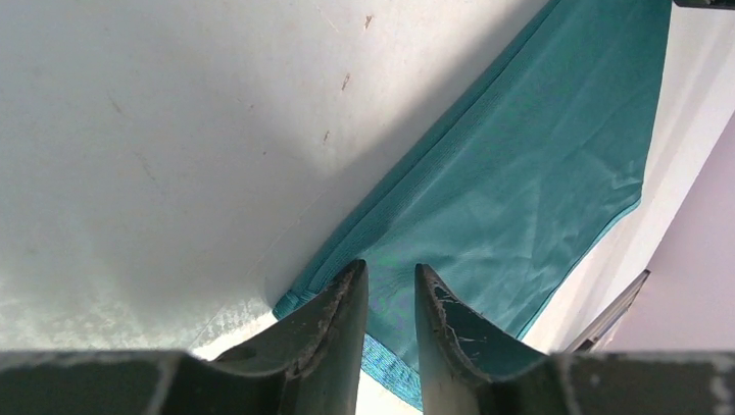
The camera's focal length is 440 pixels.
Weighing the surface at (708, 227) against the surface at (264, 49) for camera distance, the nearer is the surface at (264, 49).
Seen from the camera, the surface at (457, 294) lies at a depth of 21.7 cm.
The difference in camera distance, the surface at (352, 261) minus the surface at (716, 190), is -48.1 cm.
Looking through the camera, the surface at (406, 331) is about 19.0 cm away.
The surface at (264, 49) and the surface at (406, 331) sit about 13.6 cm from each other.
